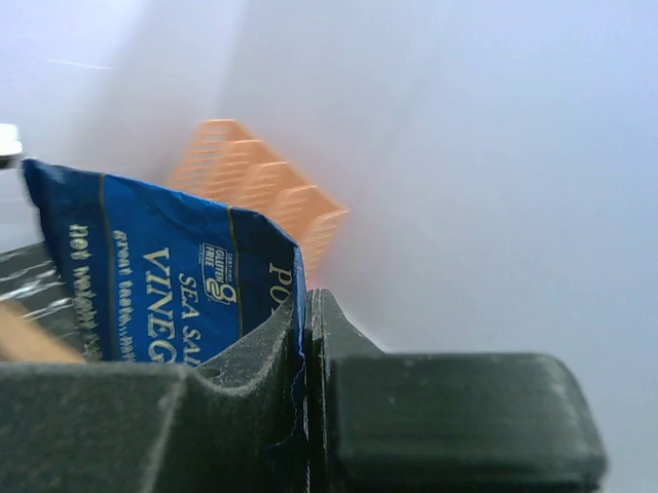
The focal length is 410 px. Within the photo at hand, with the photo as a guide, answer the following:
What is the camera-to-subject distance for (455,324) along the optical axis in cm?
81.1

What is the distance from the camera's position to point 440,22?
0.676m

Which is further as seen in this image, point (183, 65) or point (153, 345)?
point (183, 65)

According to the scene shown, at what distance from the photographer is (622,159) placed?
0.597 m

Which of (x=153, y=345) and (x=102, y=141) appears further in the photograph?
(x=102, y=141)

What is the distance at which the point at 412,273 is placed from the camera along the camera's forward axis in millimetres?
831

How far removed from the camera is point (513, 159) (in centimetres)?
67.7

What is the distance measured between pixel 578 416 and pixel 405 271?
81.9 cm

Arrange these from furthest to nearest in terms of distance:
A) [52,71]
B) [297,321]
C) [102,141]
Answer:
1. [102,141]
2. [52,71]
3. [297,321]

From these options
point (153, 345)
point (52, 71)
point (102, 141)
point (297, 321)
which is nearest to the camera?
point (297, 321)

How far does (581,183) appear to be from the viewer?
2.081ft

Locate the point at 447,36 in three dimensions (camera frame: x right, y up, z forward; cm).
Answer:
(19.9, 36.1, 67.7)

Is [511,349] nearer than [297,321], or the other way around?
[297,321]

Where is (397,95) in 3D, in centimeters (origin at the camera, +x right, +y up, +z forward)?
(12.5, 28.9, 74.9)

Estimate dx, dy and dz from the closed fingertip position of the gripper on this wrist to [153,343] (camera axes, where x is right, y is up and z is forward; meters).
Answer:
(-0.073, -0.026, 0.037)

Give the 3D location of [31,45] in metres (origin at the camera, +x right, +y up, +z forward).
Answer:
(-0.424, 0.291, 0.568)

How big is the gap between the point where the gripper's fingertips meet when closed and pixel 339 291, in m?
0.791

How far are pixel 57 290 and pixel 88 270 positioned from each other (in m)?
0.619

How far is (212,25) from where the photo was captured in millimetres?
769

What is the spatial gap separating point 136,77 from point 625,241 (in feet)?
2.840

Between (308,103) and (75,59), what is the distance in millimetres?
417

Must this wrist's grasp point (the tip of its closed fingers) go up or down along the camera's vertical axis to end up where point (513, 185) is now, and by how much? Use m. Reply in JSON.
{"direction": "up", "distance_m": 0.128}

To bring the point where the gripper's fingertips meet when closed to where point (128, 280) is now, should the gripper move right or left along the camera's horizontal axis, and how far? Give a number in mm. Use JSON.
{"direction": "left", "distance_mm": 86}

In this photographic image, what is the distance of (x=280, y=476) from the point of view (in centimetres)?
7.2

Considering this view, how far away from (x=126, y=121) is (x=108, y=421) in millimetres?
856

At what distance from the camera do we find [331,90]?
81.3 centimetres

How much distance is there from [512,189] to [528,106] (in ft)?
0.445
